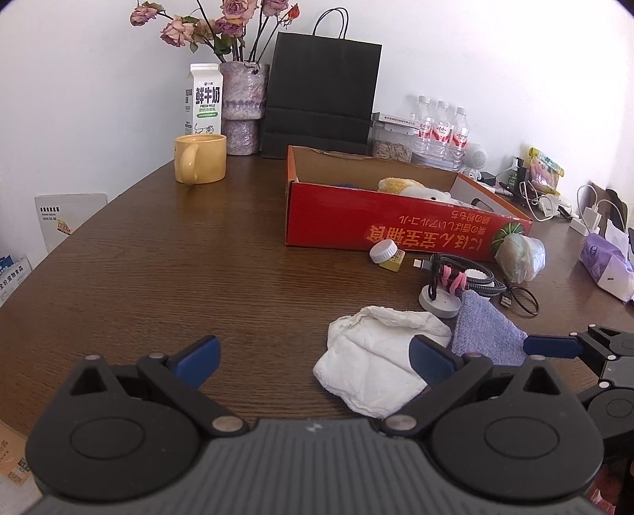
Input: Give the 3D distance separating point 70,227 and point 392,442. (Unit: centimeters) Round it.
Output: approx. 124 cm
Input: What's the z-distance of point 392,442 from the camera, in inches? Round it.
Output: approx. 2 in
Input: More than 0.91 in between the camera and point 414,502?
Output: yes
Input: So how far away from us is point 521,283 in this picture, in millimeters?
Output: approx. 312 mm
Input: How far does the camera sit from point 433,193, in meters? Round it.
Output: approx. 0.35 m
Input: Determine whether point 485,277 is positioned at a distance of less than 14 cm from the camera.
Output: no
